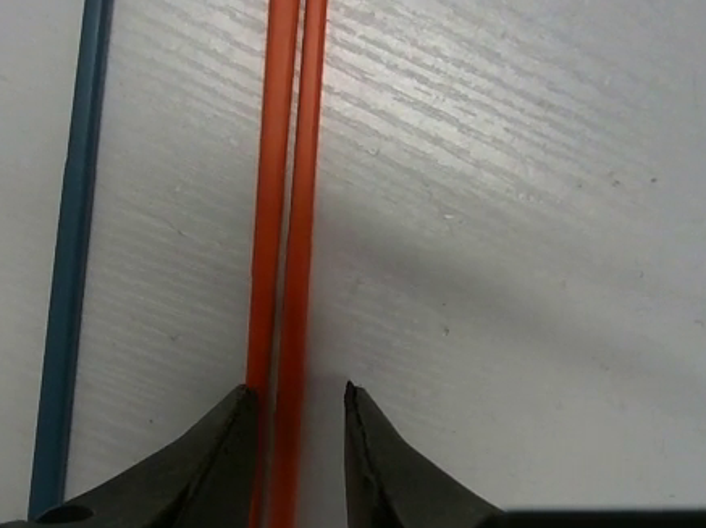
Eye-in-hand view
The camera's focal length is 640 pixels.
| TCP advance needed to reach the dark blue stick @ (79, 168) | 35 millimeters. |
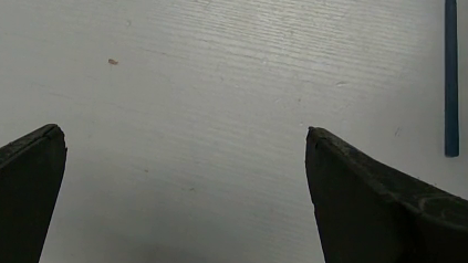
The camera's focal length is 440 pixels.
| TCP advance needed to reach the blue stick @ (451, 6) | 144 millimeters. |
